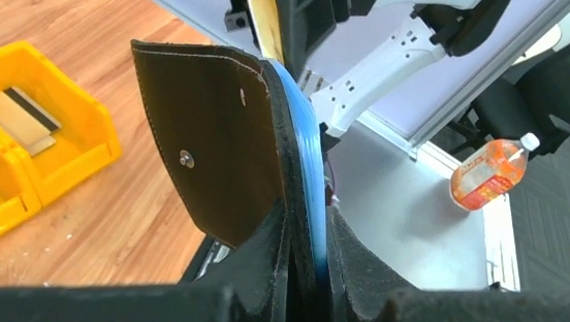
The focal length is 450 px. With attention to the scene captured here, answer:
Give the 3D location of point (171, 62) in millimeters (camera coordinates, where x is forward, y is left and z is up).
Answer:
(176, 44, 38)

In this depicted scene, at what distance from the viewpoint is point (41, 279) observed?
1.633 feet

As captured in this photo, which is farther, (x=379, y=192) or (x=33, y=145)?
(x=379, y=192)

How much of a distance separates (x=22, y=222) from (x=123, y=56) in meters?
0.329

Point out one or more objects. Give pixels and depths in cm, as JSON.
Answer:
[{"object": "striped card", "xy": [22, 115], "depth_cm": 58.6}]

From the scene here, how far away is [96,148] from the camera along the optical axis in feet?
1.866

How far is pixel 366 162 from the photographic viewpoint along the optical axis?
0.886m

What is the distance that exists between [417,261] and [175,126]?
0.688 m

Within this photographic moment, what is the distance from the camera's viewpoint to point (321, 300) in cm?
9.9

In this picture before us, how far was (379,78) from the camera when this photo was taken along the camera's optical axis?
588mm

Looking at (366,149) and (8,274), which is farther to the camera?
(366,149)

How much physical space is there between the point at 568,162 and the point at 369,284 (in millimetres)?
4221

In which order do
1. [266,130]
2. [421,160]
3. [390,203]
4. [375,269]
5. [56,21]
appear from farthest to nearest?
[421,160], [390,203], [56,21], [266,130], [375,269]

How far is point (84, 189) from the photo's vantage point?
0.579 metres

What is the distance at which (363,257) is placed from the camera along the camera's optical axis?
94 mm

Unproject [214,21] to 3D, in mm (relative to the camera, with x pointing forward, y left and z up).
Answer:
(947, 148, 296)

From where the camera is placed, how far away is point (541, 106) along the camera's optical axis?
2.408 metres

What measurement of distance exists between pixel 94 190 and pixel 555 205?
326.8 cm
